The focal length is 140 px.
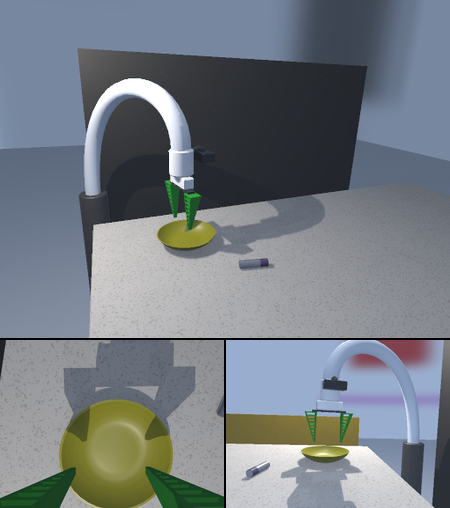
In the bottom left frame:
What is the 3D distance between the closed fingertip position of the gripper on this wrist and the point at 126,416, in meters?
0.08

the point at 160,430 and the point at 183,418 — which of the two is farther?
the point at 183,418

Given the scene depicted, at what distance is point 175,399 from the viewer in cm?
20.7

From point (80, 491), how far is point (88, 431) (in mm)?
81

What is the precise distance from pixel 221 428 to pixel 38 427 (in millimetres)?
276

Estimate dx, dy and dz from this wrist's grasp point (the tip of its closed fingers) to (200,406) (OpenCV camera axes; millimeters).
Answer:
(135, -80, 53)

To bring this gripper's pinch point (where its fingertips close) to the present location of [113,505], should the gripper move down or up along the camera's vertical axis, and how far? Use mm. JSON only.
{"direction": "down", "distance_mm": 59}

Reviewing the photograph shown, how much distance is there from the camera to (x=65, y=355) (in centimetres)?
19.9

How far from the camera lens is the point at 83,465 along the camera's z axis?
0.20 meters

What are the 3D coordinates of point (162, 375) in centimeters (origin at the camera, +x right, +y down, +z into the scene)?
(7.6, -7.1, 20.5)

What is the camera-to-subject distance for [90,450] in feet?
0.67

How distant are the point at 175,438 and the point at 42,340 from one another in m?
0.24

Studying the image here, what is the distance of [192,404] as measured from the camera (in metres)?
0.21

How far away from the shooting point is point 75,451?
194 mm

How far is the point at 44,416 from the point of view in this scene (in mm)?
203

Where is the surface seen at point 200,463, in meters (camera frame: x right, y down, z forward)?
(0.137, 0.061, 0.214)

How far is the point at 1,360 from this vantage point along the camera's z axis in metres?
0.59

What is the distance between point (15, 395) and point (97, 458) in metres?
0.15

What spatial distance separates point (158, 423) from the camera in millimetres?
181

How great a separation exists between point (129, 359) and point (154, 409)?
8.1 cm

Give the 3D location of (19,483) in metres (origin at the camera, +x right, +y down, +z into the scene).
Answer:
(-0.138, 0.089, 0.207)

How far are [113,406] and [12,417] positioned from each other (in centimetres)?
14.9

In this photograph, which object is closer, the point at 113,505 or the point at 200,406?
the point at 113,505
